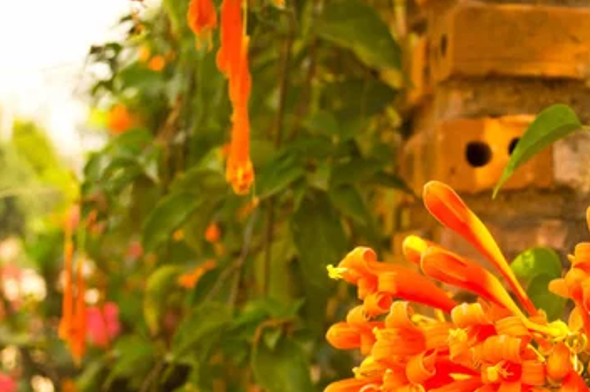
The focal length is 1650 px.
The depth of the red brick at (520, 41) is 35.2 inches.
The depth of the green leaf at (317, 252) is 37.2 inches.
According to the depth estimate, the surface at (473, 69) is 35.1 inches from the camera.
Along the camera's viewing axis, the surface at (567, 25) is 35.4 inches out.
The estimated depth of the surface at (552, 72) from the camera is 35.4 inches.
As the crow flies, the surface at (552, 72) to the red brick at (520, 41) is 1.0 inches.
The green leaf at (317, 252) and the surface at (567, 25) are 7.5 inches apart.
